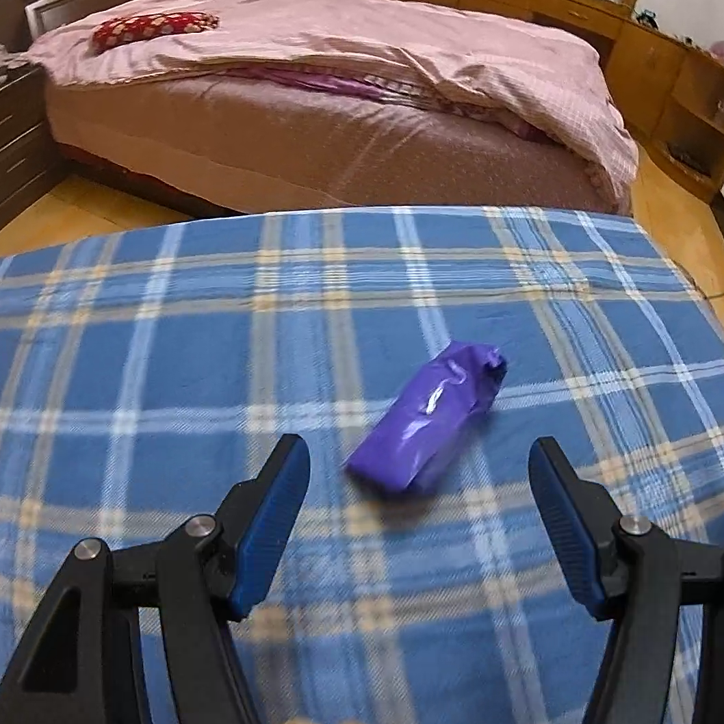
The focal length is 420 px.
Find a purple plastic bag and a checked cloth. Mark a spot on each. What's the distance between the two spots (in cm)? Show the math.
Purple plastic bag: pixel (454, 389), depth ≈ 16.5 cm
Checked cloth: pixel (111, 379), depth ≈ 16.1 cm
Offset across the image ≈ 16.1 cm
Depth offset = 16.5 − 16.1 = 0.4 cm
Straight-line distance = √(offset across the image² + depth offset²) = √(16.1² + 0.4²) = 16.1 cm
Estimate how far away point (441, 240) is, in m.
0.26
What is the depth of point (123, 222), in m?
1.02
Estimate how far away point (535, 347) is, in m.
0.22
